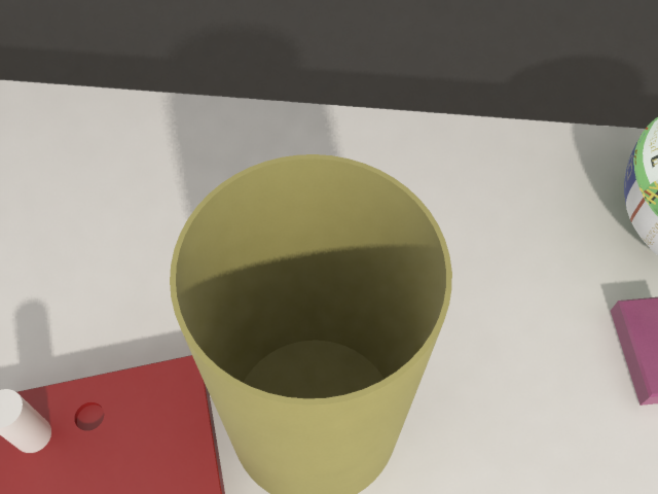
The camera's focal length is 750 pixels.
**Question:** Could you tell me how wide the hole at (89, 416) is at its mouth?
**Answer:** approximately 1.2 centimeters

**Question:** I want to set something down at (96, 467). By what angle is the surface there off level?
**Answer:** approximately 0°

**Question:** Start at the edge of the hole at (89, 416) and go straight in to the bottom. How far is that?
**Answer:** approximately 0.4 centimeters

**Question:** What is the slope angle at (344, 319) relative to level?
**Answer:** approximately 89°

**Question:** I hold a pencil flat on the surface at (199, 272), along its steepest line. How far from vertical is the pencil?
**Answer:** approximately 1°

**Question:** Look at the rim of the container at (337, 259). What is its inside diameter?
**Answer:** approximately 7.6 centimeters

